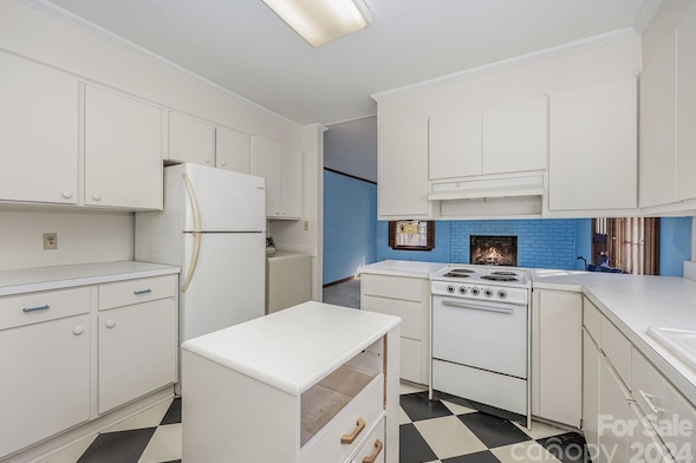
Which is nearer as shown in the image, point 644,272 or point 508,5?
point 508,5

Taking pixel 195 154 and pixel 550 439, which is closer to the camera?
pixel 550 439

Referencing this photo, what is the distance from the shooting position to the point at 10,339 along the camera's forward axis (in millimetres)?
1427

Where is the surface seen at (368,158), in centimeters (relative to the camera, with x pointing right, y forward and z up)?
(36, 559, 134)

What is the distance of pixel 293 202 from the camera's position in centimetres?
362

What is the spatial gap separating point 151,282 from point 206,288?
36 cm

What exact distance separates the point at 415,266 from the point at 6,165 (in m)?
2.72

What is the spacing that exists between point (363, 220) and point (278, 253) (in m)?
4.41

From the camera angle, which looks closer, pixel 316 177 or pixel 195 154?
pixel 195 154

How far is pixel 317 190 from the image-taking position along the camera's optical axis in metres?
3.70

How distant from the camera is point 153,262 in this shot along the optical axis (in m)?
2.30

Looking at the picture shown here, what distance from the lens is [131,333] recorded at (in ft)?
6.25

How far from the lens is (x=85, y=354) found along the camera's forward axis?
1692 mm

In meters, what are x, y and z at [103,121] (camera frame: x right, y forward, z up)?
(-1.60, 1.94, 0.72)

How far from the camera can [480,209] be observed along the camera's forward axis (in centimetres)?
261

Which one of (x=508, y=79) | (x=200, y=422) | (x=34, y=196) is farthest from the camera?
(x=508, y=79)

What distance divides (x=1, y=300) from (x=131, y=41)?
1768 mm

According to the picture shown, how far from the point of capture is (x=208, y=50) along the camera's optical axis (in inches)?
85.0

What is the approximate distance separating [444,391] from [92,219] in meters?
2.87

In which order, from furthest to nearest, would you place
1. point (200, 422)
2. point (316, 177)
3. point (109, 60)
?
1. point (316, 177)
2. point (109, 60)
3. point (200, 422)

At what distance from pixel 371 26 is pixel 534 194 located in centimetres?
160

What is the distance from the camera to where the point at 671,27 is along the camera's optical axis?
153 centimetres

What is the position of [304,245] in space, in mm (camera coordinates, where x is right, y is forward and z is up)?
(-542, 3707, -168)
